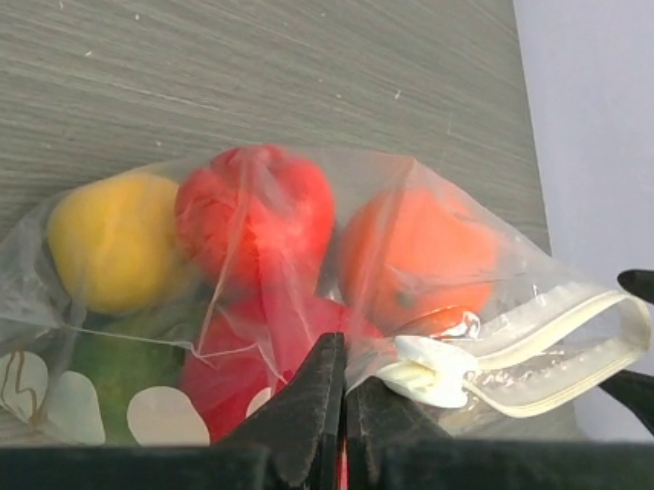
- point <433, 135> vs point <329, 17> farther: Point <433, 135>.
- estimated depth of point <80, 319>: 24.6 cm.
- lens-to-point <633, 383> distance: 24.3 cm.
